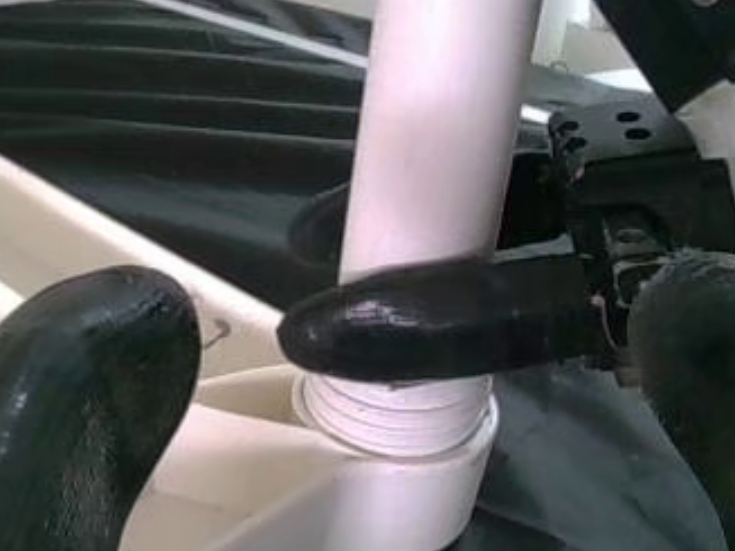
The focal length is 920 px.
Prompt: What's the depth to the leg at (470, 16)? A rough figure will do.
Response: 19 centimetres

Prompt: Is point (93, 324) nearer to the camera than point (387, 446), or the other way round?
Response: point (93, 324)

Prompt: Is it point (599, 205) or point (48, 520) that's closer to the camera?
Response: point (48, 520)

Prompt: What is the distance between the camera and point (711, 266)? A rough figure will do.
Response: 9 centimetres

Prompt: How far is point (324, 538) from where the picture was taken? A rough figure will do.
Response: 24 centimetres

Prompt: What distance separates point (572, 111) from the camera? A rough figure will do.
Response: 23 centimetres

